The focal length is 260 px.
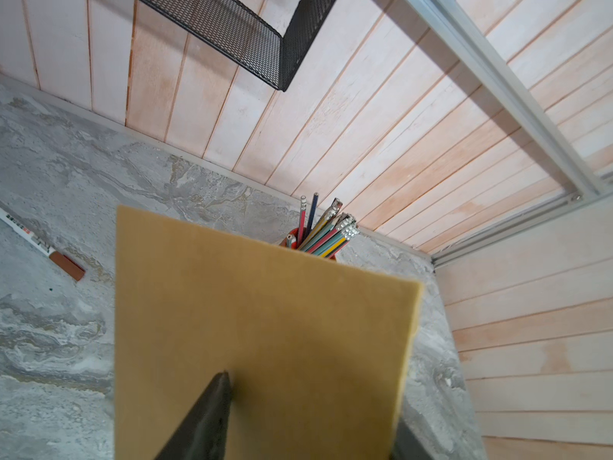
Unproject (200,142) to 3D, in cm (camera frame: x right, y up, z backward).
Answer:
(-20.1, 15.3, -47.5)

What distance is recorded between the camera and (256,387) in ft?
0.257

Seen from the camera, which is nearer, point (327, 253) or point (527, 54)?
point (327, 253)

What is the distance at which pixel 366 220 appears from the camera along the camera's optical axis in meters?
0.698

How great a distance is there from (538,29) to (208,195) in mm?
534

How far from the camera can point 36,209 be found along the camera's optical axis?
11.90 inches

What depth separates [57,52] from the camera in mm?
334

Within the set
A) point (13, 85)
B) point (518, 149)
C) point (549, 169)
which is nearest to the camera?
point (13, 85)

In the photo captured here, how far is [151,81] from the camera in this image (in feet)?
1.253

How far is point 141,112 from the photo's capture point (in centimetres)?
41.9

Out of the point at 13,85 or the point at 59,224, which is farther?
the point at 13,85

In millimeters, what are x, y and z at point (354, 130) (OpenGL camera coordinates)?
(87, 171, -486)

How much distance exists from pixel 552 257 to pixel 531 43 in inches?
18.79

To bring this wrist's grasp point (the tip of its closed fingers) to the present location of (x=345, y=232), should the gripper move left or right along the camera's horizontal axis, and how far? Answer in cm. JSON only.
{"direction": "right", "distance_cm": 5.6}

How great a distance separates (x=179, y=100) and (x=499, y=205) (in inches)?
29.60

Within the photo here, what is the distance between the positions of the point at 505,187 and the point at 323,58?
1.686ft

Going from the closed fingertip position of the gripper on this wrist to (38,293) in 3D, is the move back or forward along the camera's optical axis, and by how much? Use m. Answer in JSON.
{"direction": "forward", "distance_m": 0.177}

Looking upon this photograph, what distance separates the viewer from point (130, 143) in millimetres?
410

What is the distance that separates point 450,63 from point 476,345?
0.658 m

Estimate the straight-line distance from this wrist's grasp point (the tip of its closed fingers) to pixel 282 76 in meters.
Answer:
0.263

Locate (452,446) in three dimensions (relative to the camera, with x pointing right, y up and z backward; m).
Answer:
(0.294, -0.410, -0.532)

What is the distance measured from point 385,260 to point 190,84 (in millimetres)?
557

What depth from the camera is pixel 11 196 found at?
0.962 ft

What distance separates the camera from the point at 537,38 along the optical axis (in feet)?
1.266

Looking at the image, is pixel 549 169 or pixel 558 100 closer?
pixel 558 100

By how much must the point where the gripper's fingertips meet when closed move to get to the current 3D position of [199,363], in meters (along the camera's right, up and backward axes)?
(-0.036, 0.005, -0.002)

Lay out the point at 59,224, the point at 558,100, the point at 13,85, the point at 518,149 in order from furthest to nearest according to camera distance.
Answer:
the point at 518,149 → the point at 558,100 → the point at 13,85 → the point at 59,224
